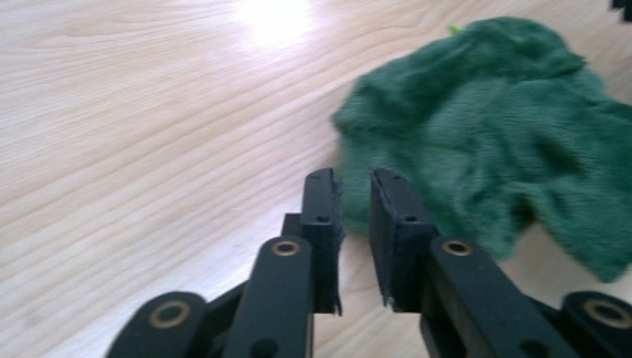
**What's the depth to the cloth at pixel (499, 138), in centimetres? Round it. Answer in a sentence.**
The range from the camera to the cloth at pixel (499, 138) is 15cm.

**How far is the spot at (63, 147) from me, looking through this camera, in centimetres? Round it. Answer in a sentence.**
Along the camera's viewing axis, the spot at (63, 147) is 18cm out.

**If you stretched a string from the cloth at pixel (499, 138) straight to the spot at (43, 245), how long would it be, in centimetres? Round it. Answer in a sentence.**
The vector from the cloth at pixel (499, 138) to the spot at (43, 245) has a length of 22cm.

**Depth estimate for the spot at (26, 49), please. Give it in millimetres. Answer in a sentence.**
In this image, the depth of the spot at (26, 49) is roughly 207mm.

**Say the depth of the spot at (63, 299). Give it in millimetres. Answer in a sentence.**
Looking through the camera, the spot at (63, 299) is about 143mm away.

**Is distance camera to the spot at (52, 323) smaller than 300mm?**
yes

